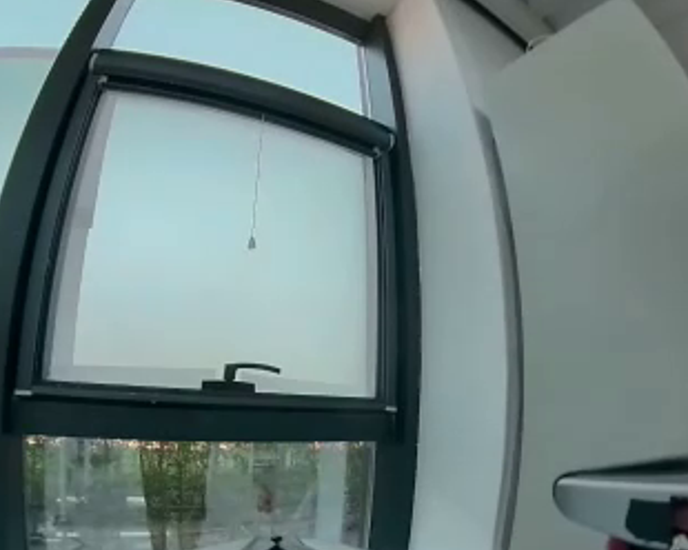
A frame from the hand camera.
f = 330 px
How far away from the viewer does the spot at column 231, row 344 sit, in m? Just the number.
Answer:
0.712
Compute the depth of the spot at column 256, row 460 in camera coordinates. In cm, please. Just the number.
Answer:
67.2
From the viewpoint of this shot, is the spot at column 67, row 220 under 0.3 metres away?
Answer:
no
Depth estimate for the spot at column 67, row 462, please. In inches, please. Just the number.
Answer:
18.0
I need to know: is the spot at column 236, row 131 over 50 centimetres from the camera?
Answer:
yes
